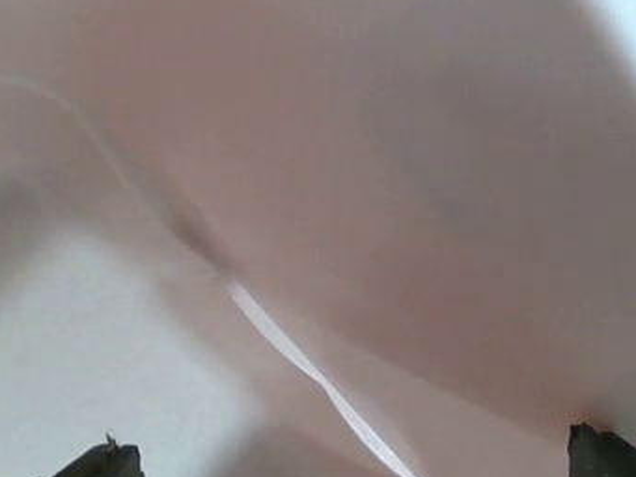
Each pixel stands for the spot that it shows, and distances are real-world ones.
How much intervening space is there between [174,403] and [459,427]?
75mm

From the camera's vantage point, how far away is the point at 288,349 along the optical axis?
17.9cm

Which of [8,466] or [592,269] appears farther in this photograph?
[8,466]

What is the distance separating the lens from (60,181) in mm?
172

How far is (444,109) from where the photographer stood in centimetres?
7.6

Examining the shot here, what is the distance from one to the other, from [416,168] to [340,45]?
0.017 meters

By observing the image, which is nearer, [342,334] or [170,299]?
[342,334]

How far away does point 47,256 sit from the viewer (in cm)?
17.1

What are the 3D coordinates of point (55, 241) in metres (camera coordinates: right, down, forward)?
(-0.061, 0.001, 0.172)

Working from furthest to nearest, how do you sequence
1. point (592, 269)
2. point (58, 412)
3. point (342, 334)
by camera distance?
point (58, 412), point (342, 334), point (592, 269)

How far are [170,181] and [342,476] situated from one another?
3.64 inches

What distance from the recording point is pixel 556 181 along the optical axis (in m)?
0.072

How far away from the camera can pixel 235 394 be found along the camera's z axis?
18.6cm

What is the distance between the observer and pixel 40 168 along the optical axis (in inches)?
6.71

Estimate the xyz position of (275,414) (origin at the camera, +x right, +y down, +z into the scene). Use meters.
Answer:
(-0.011, 0.045, 0.188)

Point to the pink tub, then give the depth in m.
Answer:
(303,51), 0.088 m

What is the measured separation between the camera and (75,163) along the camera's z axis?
6.76 inches

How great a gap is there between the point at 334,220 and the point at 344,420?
87mm
